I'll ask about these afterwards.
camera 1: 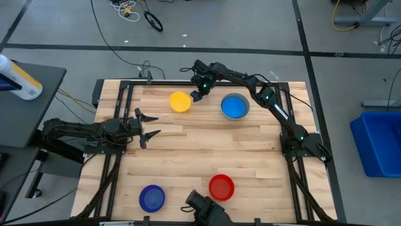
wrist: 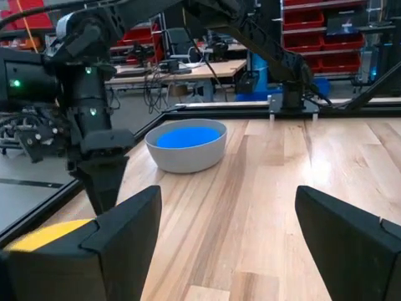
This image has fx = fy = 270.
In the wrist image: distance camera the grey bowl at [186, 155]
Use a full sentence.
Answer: Measured from the camera, the grey bowl at [186, 155] is 46.8cm away.
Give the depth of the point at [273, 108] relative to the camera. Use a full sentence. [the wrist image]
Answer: The point at [273, 108] sits 71.8cm from the camera.
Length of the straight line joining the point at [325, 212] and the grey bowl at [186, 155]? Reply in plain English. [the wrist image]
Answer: Straight-line distance, the point at [325, 212] to the grey bowl at [186, 155]: 38.9cm.
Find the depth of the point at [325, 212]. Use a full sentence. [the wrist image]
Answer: The camera sees the point at [325, 212] at a depth of 8.4cm.
